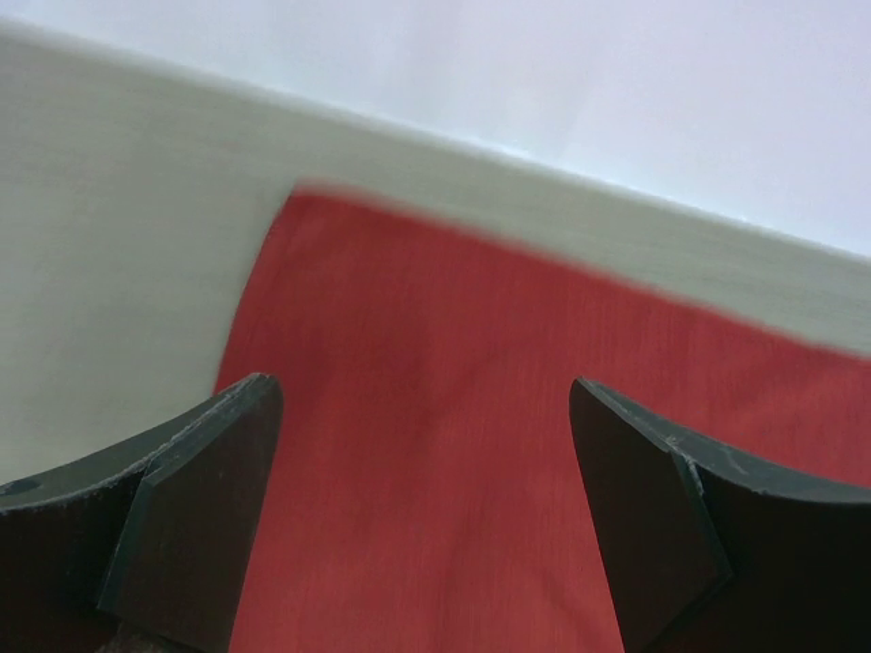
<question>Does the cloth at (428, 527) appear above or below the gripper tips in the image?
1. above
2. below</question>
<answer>2</answer>
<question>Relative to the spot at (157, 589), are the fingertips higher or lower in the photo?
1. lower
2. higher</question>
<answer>2</answer>
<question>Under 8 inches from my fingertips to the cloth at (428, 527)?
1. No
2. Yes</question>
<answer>2</answer>
